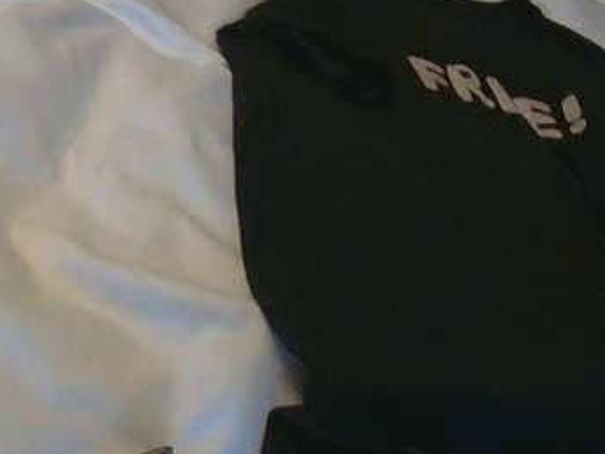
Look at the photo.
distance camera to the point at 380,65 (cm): 51
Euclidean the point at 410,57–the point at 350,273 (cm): 34
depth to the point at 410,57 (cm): 60
